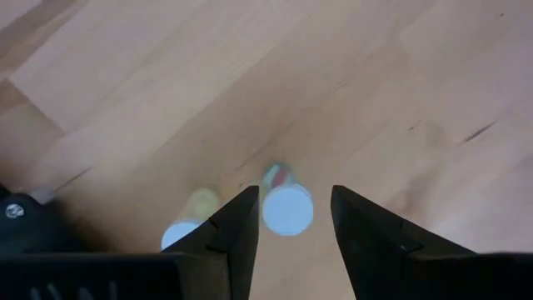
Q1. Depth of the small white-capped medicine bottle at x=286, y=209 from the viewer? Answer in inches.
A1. Looks like 5 inches.

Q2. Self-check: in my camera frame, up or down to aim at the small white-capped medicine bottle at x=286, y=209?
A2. It has to go down to point at the small white-capped medicine bottle at x=286, y=209.

